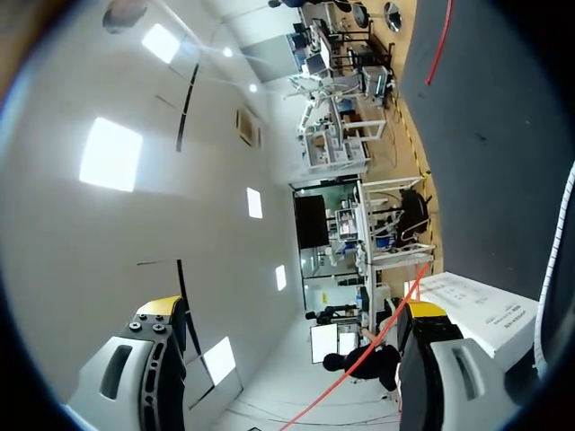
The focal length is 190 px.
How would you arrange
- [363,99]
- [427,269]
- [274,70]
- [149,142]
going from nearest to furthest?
[149,142]
[427,269]
[363,99]
[274,70]

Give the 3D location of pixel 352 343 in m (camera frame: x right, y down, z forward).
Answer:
(0.803, 1.648, 2.036)

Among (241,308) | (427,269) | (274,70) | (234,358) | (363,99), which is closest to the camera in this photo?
(427,269)

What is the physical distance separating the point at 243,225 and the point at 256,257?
725mm

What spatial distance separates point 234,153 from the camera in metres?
3.250

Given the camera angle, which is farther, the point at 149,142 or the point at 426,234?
the point at 426,234

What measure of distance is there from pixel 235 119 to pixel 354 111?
314.9 cm

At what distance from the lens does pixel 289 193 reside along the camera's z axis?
234.43 inches

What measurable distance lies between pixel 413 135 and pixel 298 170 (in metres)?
3.436

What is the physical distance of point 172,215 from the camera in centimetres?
176.2

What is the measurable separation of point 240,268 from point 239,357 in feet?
5.123

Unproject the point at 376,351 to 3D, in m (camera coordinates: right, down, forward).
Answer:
(0.780, 1.218, 1.305)

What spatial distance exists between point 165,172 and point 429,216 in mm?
2853

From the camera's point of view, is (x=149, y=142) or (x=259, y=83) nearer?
(x=149, y=142)

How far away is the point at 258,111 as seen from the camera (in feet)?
14.360

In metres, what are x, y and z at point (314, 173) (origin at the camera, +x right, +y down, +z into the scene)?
(0.594, -1.201, 4.854)

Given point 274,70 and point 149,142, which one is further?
point 274,70

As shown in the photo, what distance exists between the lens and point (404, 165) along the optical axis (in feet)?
6.863

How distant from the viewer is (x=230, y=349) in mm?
2216

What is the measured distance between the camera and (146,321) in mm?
68

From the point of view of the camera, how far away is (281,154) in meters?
4.907

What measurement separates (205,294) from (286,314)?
3.282 metres

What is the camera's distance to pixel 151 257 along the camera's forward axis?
1402mm
